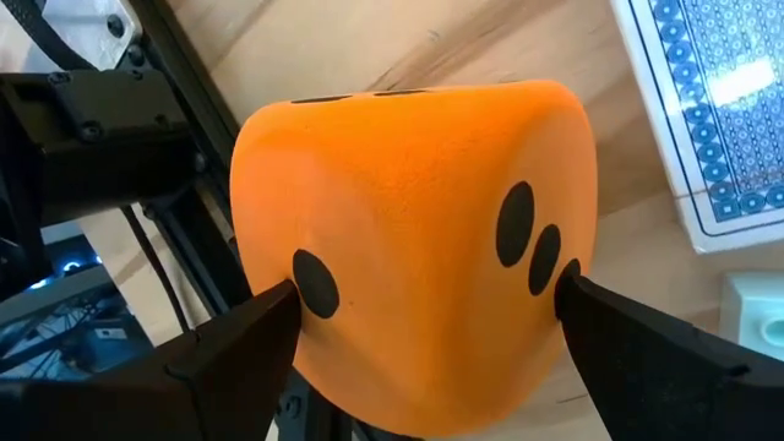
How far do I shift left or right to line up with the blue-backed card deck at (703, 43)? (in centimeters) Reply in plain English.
The left/right gap between the gripper fingers and the blue-backed card deck at (703, 43) measures 6.8 cm right.
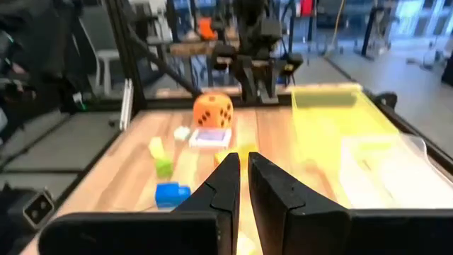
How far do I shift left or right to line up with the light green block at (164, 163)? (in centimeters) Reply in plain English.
The left/right gap between the gripper fingers and the light green block at (164, 163) measures 13.4 cm left.
